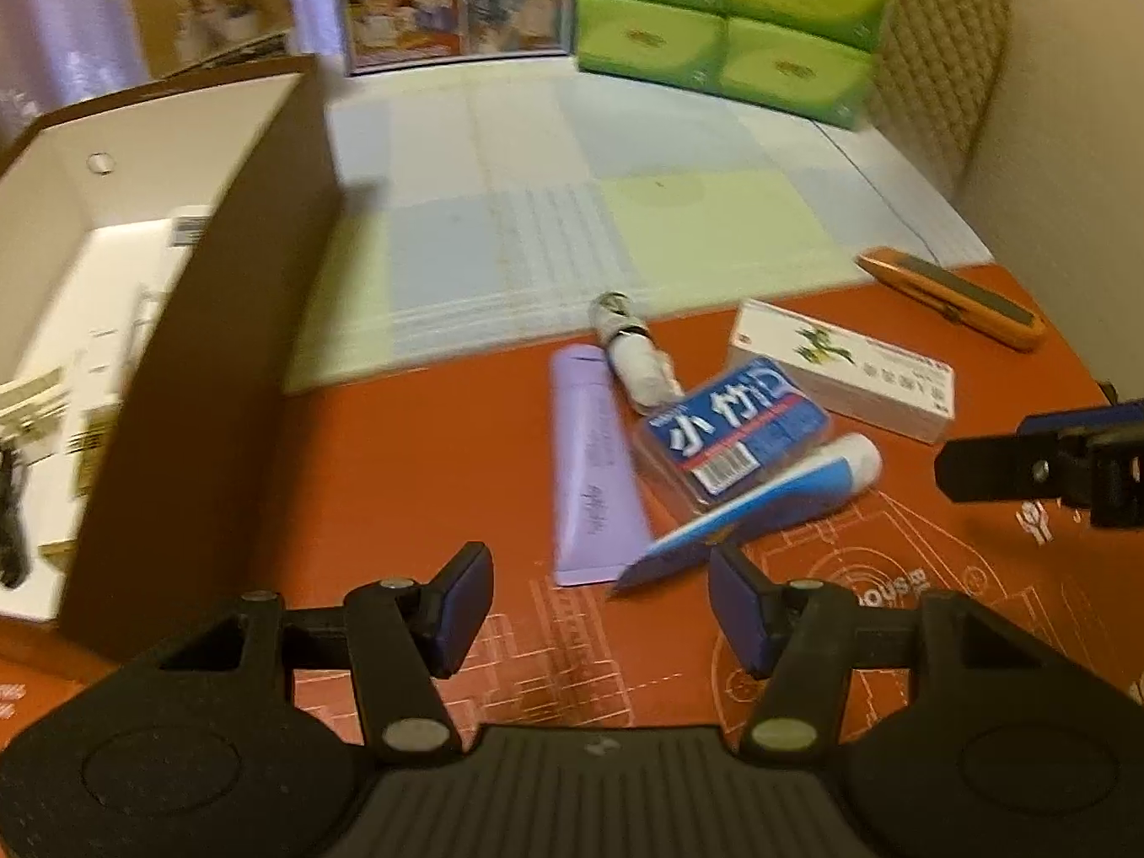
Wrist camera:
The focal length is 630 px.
1. is the orange utility knife at (937, 287) down or up from the purple tube at (596, 508) in the photo? one word answer
up
2. Is the box at (867, 379) to the right of the purple tube at (596, 508) or to the left of it, in the image?
right
3. Which horizontal direction does the purple tube at (596, 508) take toward the orange utility knife at (937, 287) in this image, right or left?
right
4. If the gripper fingers can only open to 75 millimetres, is the purple tube at (596, 508) too wide to fit between them? Answer yes or no.
no
5. Picture-wise, is the purple tube at (596, 508) up or down from the box at (867, 379)?
down
